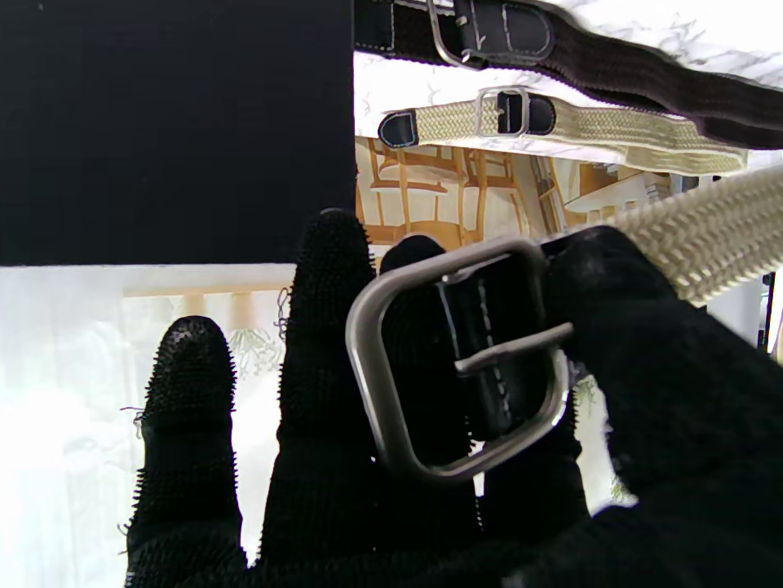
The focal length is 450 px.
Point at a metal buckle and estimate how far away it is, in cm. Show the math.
Position in the image: (519, 91)
Opposite edges: (475, 111), (529, 111)
Apparent span = 529 - 475 = 54 px
True span ~ 4.5 cm
Distance from the camera = focal length * true span / apparent span = 450 * 4.5 / 54 = 37.5 cm
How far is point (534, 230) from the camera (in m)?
0.944
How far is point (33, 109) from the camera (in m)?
0.132
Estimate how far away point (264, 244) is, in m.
0.156
